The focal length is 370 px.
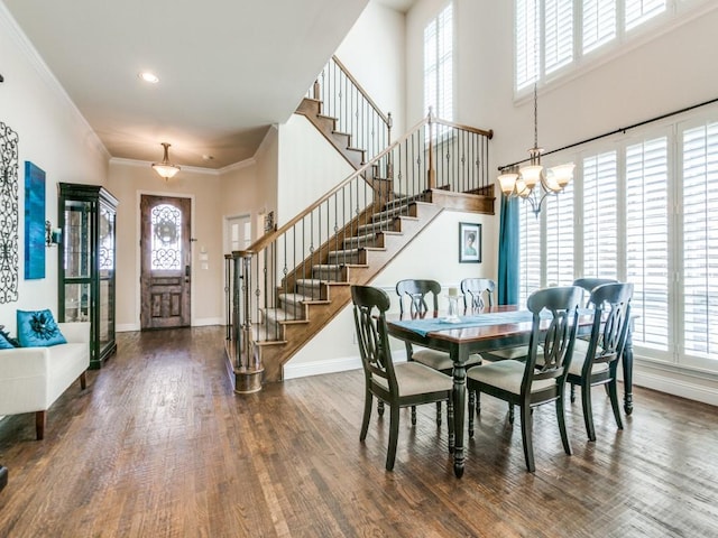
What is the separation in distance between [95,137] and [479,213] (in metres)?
5.68

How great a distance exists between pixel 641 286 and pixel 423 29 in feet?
19.5

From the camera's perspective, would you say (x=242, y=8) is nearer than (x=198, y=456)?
No

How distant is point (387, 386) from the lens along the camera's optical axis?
2.33 meters

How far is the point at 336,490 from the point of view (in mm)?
1984

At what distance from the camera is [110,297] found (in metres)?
5.08

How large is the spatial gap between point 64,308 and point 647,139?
6312mm

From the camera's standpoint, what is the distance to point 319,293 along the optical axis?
4355 millimetres

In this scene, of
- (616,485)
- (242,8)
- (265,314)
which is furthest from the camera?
(265,314)

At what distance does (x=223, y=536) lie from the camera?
164 centimetres

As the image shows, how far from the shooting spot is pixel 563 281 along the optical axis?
434cm

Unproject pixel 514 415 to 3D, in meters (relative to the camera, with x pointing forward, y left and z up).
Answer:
(2.89, -1.21, -1.14)

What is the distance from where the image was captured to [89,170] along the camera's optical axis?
5.27 meters

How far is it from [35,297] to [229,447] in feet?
8.64

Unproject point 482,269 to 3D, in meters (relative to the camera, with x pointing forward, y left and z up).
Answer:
(5.29, -1.77, -0.01)

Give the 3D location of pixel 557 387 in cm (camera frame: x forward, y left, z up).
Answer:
(234, -126, -75)

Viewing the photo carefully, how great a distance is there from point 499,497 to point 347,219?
4398 mm

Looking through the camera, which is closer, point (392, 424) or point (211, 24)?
point (392, 424)

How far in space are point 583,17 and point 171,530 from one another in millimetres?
5841

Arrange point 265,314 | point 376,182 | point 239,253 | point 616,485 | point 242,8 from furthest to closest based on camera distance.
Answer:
1. point 376,182
2. point 265,314
3. point 239,253
4. point 242,8
5. point 616,485

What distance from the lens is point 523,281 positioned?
4816 mm

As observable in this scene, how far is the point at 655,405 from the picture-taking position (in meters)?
3.17

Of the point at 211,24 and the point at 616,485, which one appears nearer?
the point at 616,485
